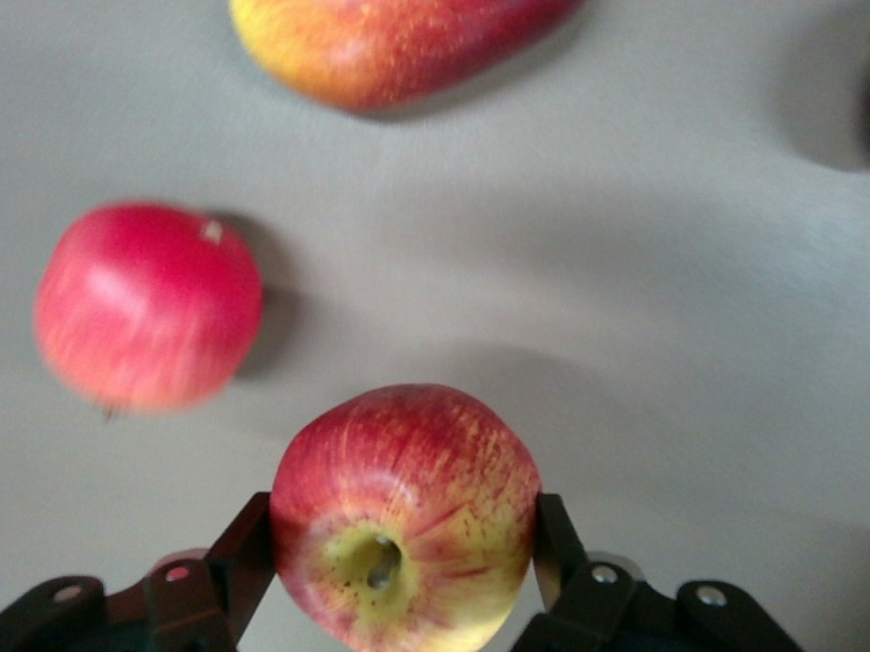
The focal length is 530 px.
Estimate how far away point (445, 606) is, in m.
0.119
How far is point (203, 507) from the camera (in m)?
0.271
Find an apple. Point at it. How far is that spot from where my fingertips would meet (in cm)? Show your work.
Where the fingertips would meet: pixel (406, 530), depth ≈ 16.4 cm
Apple: pixel (405, 489), depth ≈ 11.8 cm
Forward = object depth - fingertip depth = 11.8 - 16.4 = -4.6 cm
Right of the fingertips ≈ 0.3 cm
Down from the fingertips ≈ -2.7 cm
Straight-line distance = sqrt(forward^2 + right^2 + down^2) = sqrt((-4.6)^2 + 0.3^2 + (-2.7)^2) = 5.3 cm
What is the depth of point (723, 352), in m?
0.226
